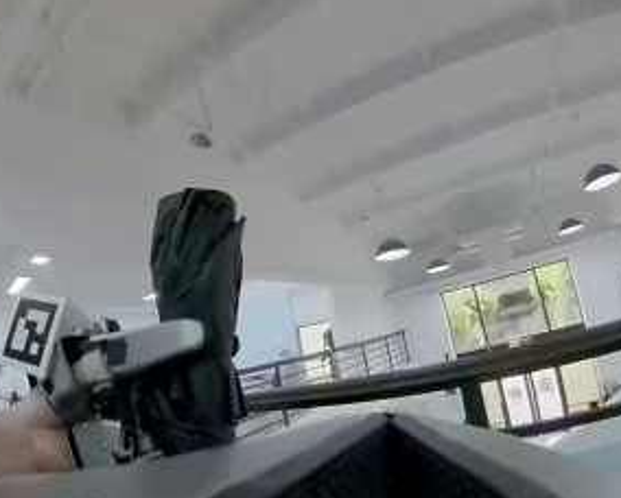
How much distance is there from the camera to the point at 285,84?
334.7 cm

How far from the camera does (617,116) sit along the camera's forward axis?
11.754ft

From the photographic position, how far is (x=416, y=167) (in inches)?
192.27

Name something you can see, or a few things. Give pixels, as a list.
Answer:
- umbrella (195, 274)

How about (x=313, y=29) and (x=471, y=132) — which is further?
(x=471, y=132)

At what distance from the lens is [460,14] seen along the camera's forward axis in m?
2.573

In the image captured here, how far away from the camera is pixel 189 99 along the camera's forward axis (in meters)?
3.254

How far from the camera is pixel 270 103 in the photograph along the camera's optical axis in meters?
3.587

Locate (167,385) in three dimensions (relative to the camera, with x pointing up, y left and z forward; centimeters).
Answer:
(-10.6, 11.6, 25.1)

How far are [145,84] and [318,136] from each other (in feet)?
6.833

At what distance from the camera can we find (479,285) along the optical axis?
6783mm

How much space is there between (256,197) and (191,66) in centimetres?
243.0

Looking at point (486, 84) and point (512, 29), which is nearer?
point (512, 29)

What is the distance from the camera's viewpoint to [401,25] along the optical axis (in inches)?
107.51

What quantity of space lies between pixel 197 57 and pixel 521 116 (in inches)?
156.44

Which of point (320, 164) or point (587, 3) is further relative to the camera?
point (320, 164)

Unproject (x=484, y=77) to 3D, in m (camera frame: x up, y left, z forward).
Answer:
(2.079, -1.963, 3.277)

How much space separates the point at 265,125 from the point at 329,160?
1.149 metres
